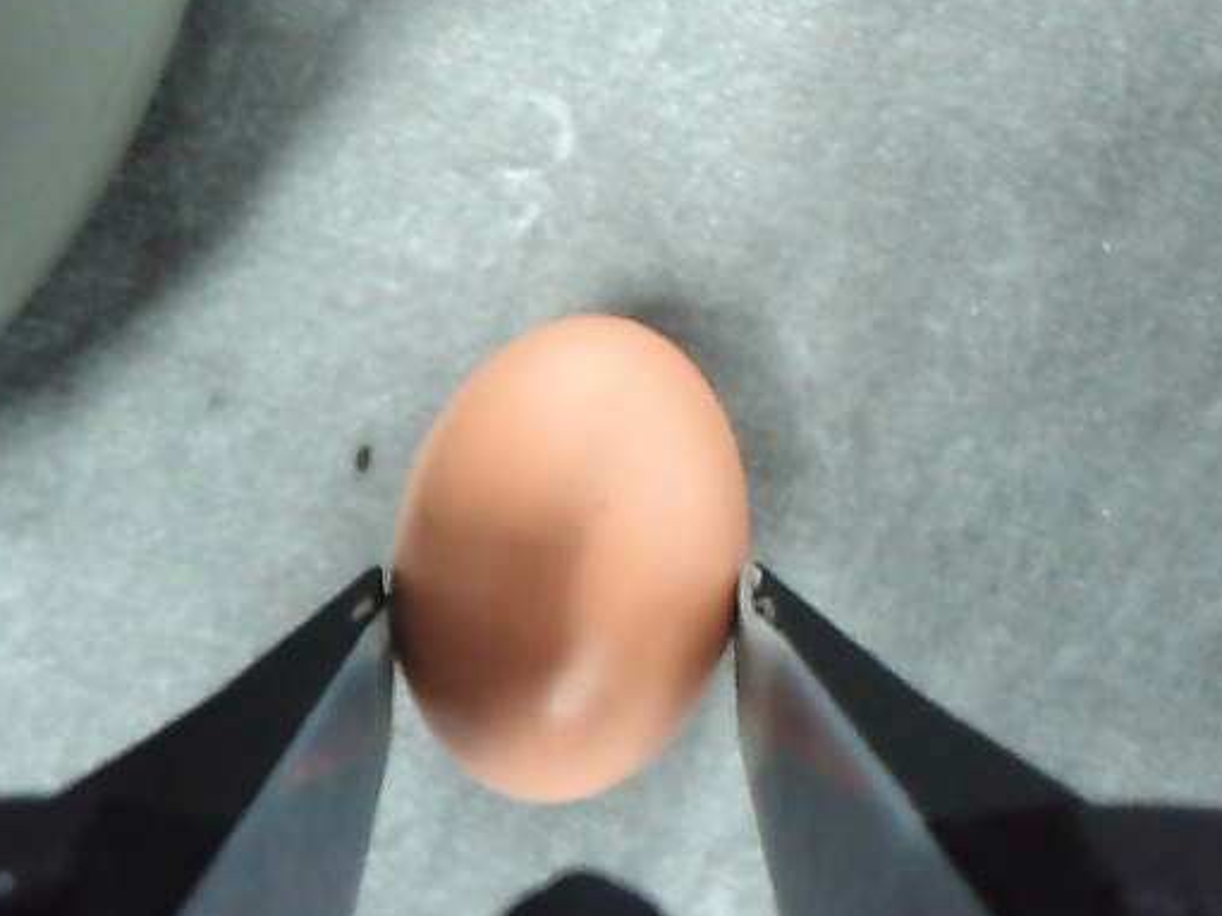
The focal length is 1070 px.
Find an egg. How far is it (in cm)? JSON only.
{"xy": [572, 541], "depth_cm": 11.4}
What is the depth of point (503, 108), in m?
0.168
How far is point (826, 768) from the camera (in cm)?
9.6
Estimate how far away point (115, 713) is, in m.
0.159
